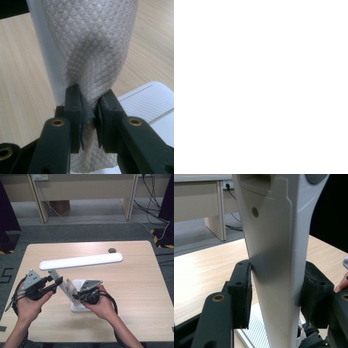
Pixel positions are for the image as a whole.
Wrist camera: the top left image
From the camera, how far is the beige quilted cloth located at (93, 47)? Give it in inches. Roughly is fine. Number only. 3
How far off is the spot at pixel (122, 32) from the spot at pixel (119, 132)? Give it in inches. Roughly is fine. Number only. 2
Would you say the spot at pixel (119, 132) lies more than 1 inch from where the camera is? yes
